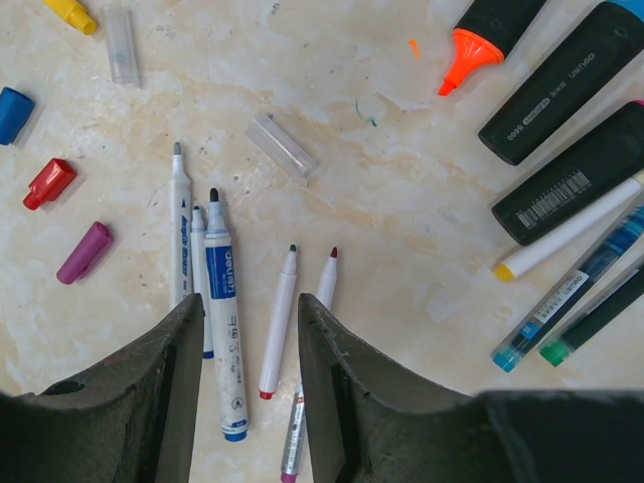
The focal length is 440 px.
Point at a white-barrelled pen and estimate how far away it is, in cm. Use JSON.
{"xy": [270, 374], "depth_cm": 23.7}
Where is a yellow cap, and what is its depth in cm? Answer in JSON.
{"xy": [503, 274], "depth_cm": 21.3}
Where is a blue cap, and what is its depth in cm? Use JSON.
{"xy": [15, 106], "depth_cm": 24.9}
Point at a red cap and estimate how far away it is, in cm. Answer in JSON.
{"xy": [56, 176], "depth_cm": 24.7}
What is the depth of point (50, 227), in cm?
26.4
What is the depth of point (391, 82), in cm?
21.9
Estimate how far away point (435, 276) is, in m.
0.224
